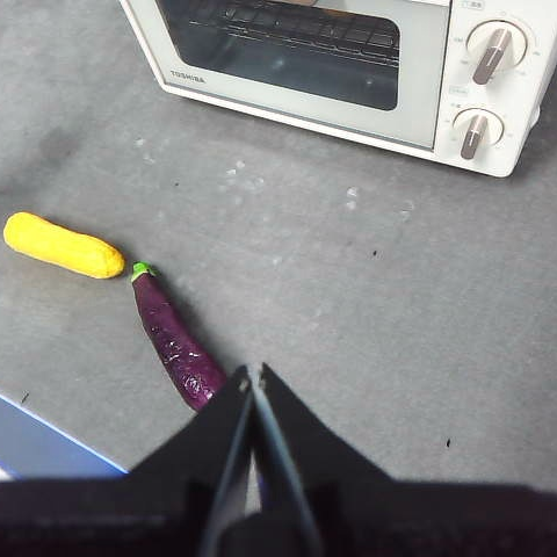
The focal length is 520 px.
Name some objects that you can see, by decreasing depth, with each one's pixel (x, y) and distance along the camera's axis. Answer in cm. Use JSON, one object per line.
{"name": "yellow corn", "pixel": [28, 233], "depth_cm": 50.3}
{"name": "purple eggplant", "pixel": [196, 376], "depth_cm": 40.0}

